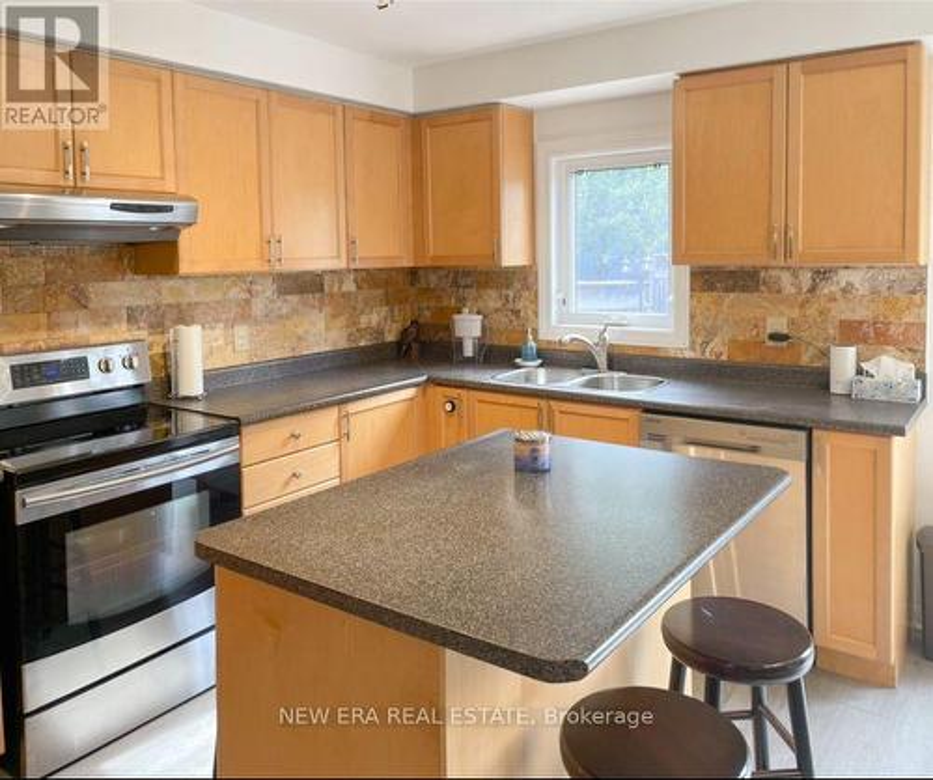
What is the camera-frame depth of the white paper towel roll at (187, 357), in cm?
314.8
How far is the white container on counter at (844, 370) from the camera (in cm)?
305.5
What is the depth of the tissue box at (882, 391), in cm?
292.0
